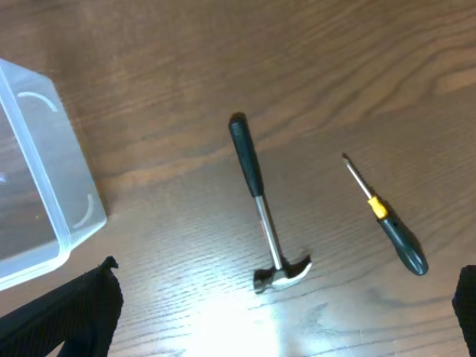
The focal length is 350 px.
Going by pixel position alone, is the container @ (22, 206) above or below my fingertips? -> above
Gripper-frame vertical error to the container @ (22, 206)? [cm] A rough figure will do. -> 12 centimeters down
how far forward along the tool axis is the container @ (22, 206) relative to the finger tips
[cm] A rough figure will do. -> approx. 24 centimeters
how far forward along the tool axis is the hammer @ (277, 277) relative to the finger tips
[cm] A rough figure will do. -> approx. 22 centimeters
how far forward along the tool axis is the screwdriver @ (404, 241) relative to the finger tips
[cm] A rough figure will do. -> approx. 23 centimeters
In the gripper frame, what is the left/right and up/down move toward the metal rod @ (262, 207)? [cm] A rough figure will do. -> 3 centimeters left / 12 centimeters down
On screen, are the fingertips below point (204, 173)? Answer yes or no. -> yes
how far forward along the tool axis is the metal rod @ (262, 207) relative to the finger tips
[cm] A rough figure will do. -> approx. 25 centimeters
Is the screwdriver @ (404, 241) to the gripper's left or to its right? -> right
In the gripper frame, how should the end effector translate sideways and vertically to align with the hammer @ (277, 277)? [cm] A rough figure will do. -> 1 centimeter left / 19 centimeters down
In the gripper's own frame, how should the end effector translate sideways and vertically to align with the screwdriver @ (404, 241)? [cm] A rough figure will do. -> 12 centimeters right / 15 centimeters down
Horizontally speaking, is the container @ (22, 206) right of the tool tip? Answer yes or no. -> no
